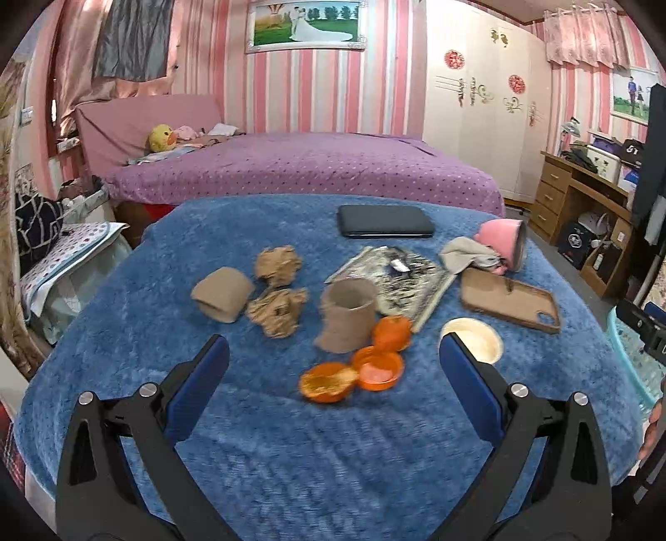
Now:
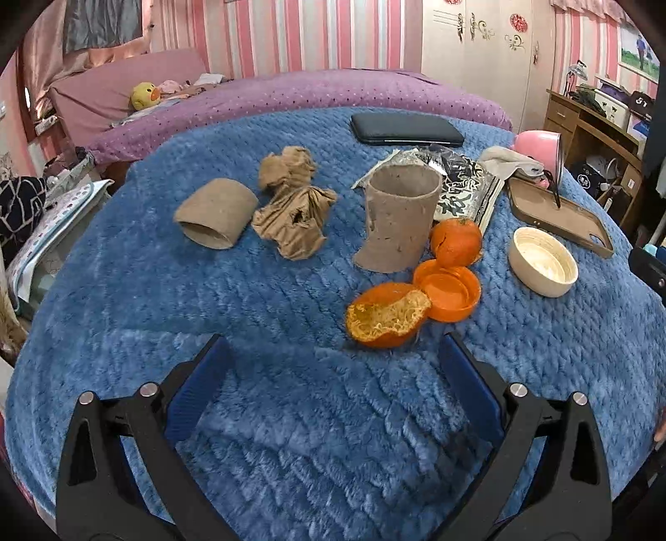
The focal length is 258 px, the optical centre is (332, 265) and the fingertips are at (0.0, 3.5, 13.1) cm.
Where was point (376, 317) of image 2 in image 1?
[319, 383]
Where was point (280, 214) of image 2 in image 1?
[267, 307]
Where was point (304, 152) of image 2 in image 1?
[291, 252]
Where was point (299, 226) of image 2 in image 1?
[279, 318]
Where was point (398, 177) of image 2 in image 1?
[350, 288]
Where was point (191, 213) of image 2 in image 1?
[203, 294]
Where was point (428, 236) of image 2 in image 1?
[371, 329]
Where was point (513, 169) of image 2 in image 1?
[468, 262]
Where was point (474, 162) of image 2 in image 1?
[429, 260]
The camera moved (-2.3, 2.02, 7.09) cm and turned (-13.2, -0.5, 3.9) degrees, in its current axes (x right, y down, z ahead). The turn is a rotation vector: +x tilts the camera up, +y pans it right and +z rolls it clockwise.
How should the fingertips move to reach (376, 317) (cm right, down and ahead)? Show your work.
In image 1: (319, 383)
Lens distortion: small
Corrected for the turn = (319, 383) rotated by (13.2, 0.5, -3.9) degrees = (328, 317)
Parallax in x = 328 - 376 = -48 px
Pixels from centre = 328 - 332 = -4 px
Depth = (focal length × move right - pixels from centre × move ahead) / parallax = (258 × (-2.3) - (-4) × 7.09) / (-48) = (-593.4 - (-28.36)) / (-48) = -565.04 / (-48) = 11.8 cm
Right of the camera = (x - centre x) × depth / focal length = (376 - 332) × 11.8 / 258 = 2.0 cm
Down from the camera = (y - centre y) × depth / focal length = (317 - 265) × 11.8 / 258 = 2.4 cm
From the fingertips = (right, down, depth) - fingertips = (2.0, 2.4, 11.8) - (0.0, 3.5, 13.1) = (2.0, -1.1, -1.3) cm
Between the fingers? maybe
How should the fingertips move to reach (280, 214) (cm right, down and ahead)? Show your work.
In image 1: (267, 307)
Lens distortion: too large to triangulate
Depth ≈ 14.9 cm
Right of the camera = (x - centre x) × depth / focal length = (280 - 332) × 14.9 / 258 = -3.0 cm
Down from the camera = (y - centre y) × depth / focal length = (214 - 265) × 14.9 / 258 = -2.9 cm
From the fingertips = (right, down, depth) - fingertips = (-3.0, -2.9, 14.9) - (0.0, 3.5, 13.1) = (-3.0, -6.4, 1.8) cm
Between the fingers? no
